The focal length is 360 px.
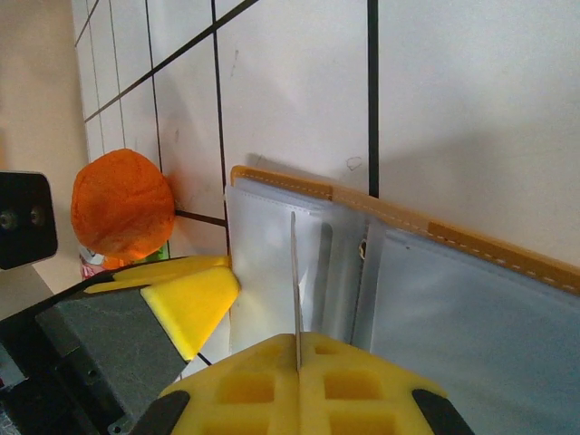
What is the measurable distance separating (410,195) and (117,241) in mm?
185

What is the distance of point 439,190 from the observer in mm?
95

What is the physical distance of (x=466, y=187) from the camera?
0.089 m

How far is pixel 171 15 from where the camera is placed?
217 mm

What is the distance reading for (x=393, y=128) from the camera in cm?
10.3

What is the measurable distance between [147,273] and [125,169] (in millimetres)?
74

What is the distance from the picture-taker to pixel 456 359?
0.291ft

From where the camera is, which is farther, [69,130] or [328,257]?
[69,130]

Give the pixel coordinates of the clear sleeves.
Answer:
(263, 258)

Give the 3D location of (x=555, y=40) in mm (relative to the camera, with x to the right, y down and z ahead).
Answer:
(53, -36, 71)

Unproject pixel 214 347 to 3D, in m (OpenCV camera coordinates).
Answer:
(-0.049, 0.081, 0.230)

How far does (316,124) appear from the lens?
12.9cm

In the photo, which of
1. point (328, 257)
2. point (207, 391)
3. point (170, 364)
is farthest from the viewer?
point (170, 364)

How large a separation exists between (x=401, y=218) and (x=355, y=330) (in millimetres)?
38

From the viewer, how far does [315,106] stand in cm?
12.8

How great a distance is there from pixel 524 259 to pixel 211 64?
0.551 feet

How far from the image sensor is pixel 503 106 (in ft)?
0.262

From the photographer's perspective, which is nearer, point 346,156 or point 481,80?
point 481,80
